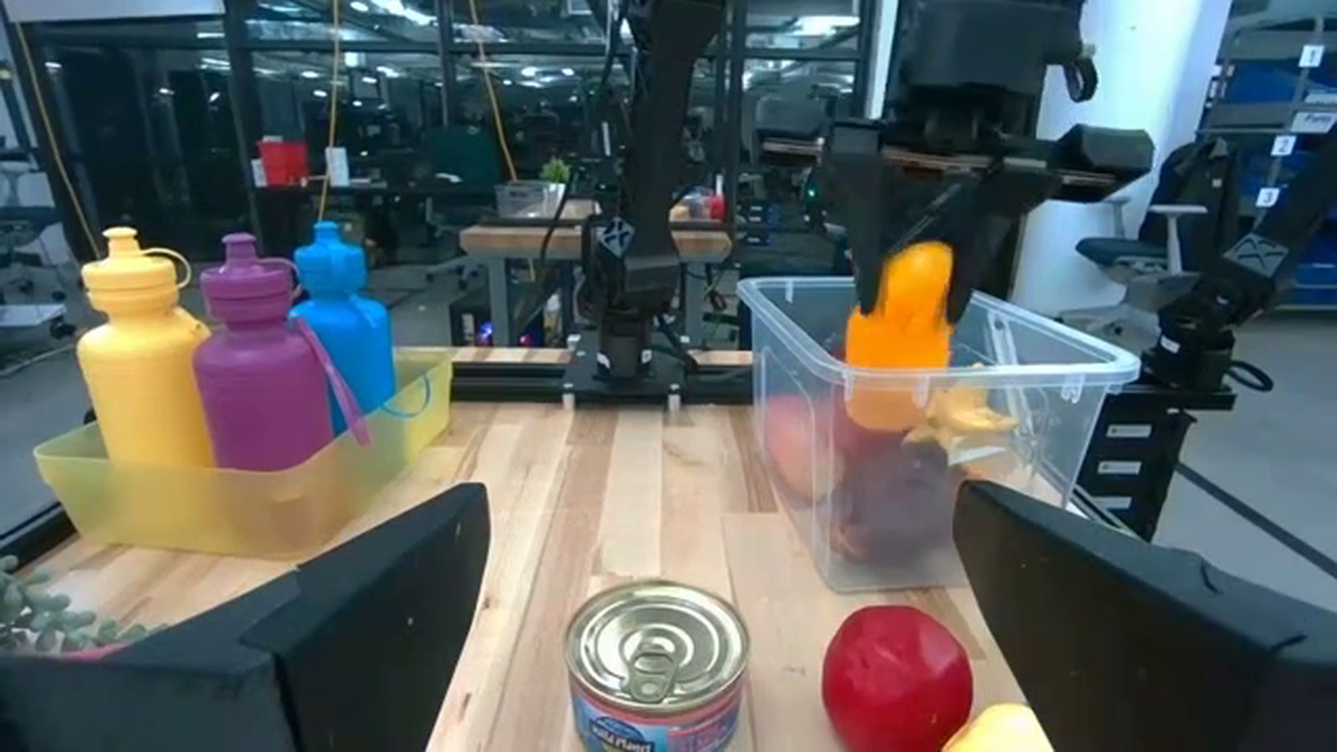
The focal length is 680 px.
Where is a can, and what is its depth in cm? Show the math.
Position in the image: (657, 633)
Endpoints: (567, 666), (744, 666)
Apparent size = 744 − 567 = 177 px
Actual size ≈ 7.7 cm
Depth = focal length × actual size / apparent size = 680 × 7.7 / 177 = 29.6 cm
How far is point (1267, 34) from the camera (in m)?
3.68
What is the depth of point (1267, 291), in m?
0.66
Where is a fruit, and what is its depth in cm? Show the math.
Position in the image: (899, 690)
Endpoints: (822, 678), (970, 678)
Apparent size = 970 − 822 = 148 px
Actual size ≈ 6.3 cm
Depth = focal length × actual size / apparent size = 680 × 6.3 / 148 = 28.9 cm
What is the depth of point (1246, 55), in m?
3.75
